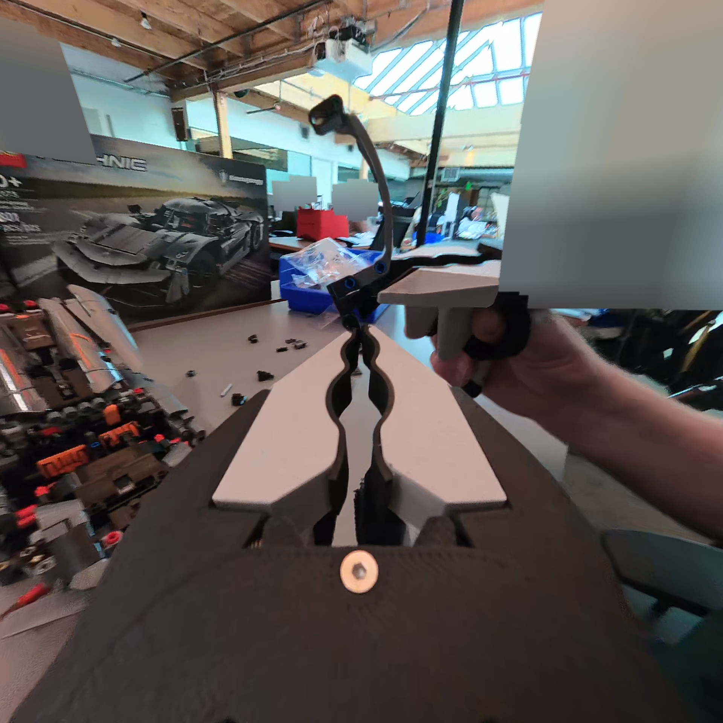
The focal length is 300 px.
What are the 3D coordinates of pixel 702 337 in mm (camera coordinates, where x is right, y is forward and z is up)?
(1608, 1432, 113)

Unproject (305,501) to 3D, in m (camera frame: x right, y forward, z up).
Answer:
(-0.012, 0.067, -0.031)

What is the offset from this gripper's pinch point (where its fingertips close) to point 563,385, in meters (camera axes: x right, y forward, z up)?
(0.154, 0.080, -0.034)

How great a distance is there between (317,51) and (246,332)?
489.1 cm

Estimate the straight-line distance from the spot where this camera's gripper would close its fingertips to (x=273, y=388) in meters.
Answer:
0.07

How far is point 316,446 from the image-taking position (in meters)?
0.07

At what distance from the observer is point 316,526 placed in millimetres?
200

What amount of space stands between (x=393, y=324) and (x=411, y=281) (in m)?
0.46

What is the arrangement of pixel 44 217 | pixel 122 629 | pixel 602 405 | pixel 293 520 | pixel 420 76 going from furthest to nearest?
pixel 420 76 > pixel 44 217 > pixel 602 405 > pixel 293 520 > pixel 122 629

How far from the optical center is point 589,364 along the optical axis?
0.22 meters

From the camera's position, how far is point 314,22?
13.040 feet

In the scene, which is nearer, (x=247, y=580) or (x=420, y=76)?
(x=247, y=580)

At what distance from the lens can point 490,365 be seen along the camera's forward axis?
9.80 inches

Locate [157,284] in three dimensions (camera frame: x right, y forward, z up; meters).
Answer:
(-0.344, 0.511, 0.130)

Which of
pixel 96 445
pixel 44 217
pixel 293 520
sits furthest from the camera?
pixel 44 217

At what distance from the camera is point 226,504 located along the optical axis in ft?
0.21

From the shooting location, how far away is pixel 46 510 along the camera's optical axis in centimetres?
15.3

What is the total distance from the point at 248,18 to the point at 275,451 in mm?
6616

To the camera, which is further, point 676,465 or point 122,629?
point 676,465

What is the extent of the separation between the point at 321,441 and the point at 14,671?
0.20m

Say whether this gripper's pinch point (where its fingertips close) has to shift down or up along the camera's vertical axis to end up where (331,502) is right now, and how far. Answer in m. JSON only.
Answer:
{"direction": "down", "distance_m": 0.050}

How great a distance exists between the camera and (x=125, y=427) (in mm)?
235

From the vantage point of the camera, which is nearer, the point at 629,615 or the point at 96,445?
the point at 629,615

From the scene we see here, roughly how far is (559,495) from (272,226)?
3983 millimetres

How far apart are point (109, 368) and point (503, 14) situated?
4.78 m

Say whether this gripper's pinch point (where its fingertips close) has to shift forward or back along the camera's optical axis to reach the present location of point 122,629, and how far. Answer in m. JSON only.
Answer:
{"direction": "back", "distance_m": 0.105}

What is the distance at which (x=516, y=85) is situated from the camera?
464.8 centimetres
